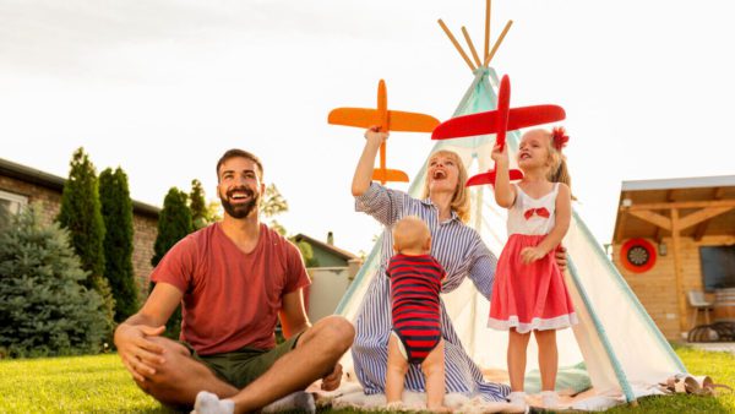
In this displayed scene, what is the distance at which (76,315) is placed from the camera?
9.79 m

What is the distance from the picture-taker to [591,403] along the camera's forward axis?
10.8 ft

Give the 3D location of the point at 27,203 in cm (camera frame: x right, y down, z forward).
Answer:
(-518, -5, 1084)

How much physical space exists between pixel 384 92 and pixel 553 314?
55.2 inches

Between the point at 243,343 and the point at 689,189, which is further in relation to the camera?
the point at 689,189

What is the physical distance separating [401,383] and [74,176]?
30.2 feet

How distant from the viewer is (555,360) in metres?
3.40

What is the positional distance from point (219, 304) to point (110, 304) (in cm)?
858

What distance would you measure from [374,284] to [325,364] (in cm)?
110

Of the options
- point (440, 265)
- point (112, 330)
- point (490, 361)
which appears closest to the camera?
point (440, 265)

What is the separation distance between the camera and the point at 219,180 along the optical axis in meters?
3.02

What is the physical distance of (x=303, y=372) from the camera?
2.68 meters

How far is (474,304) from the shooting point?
532 cm

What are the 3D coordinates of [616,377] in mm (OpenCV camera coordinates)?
(1221, 837, 3488)

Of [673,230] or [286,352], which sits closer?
[286,352]

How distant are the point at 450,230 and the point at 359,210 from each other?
494 mm

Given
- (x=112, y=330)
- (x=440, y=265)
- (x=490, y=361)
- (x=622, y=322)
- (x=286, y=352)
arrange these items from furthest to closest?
(x=112, y=330) > (x=490, y=361) > (x=622, y=322) > (x=440, y=265) > (x=286, y=352)

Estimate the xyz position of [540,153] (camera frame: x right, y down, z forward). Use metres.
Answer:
(0.89, -0.27, 3.67)

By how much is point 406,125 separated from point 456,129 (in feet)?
0.92

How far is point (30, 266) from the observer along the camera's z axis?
31.6ft

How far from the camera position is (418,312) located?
3127mm

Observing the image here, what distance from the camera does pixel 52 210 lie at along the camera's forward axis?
11.6 metres

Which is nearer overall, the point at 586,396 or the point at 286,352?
the point at 286,352
